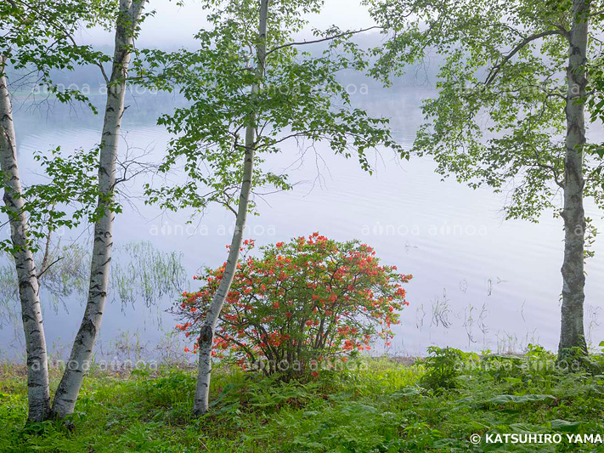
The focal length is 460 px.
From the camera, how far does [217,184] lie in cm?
811

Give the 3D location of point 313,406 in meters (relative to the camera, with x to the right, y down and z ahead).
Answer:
(0.17, 2.60, 6.63)

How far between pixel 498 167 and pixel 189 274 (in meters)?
11.7

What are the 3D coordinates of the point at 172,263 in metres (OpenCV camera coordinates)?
(-5.00, 1.41, 17.82)

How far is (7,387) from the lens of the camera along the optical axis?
10061mm

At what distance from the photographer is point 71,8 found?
254 inches

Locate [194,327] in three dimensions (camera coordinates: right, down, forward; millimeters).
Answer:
(-2088, 1959, 8954)

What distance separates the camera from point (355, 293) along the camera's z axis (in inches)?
327

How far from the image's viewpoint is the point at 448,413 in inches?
212

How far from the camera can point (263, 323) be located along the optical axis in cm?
801

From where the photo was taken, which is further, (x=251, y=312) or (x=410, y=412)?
(x=251, y=312)

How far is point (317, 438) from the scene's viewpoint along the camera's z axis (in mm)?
5189

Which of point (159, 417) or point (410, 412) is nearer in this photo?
point (410, 412)

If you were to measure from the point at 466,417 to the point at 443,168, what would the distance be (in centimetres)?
632

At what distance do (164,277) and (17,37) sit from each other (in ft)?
39.5

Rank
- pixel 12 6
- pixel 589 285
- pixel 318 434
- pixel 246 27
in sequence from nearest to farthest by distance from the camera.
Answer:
pixel 318 434
pixel 12 6
pixel 246 27
pixel 589 285

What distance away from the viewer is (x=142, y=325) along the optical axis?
14127mm

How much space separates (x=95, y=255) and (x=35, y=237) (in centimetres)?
87

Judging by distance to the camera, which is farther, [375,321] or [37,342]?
[375,321]

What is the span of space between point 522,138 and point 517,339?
6923 millimetres

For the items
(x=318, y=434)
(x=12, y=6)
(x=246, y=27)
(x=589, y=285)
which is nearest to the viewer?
(x=318, y=434)

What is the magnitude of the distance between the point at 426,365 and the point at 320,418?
2.34m

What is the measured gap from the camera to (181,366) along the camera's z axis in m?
11.4
